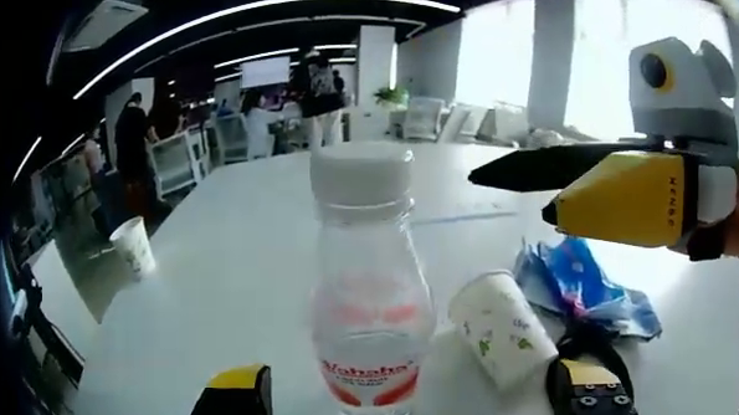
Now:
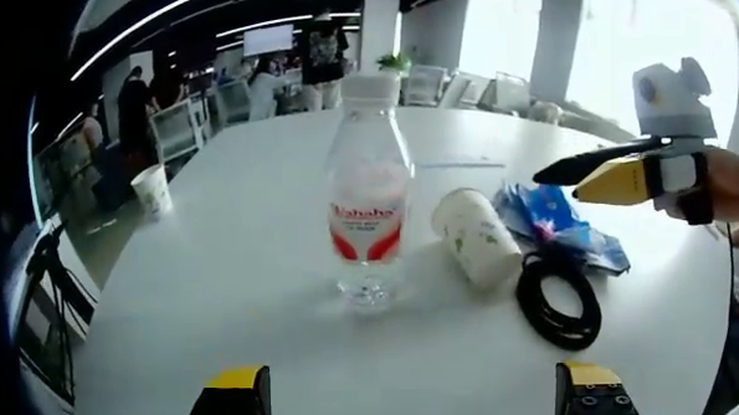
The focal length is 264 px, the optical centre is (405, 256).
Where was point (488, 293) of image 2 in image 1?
[516, 394]
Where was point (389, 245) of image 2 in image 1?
[401, 393]
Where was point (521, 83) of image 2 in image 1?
[518, 111]
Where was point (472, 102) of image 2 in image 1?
[471, 134]
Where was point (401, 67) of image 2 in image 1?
[399, 100]
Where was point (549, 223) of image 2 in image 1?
[578, 293]
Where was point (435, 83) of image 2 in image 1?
[433, 115]
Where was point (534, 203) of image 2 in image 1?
[558, 265]
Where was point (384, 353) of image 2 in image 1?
out of view
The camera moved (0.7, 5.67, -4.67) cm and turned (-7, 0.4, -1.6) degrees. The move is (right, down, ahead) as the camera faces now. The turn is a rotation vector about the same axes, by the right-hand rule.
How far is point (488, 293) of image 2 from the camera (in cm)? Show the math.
In image 1: (516, 394)
Lens distortion: too large to triangulate
Estimated depth: about 24.5 cm
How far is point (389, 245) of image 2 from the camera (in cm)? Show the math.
In image 1: (401, 393)
Lens distortion: too large to triangulate
Estimated depth: about 16.7 cm
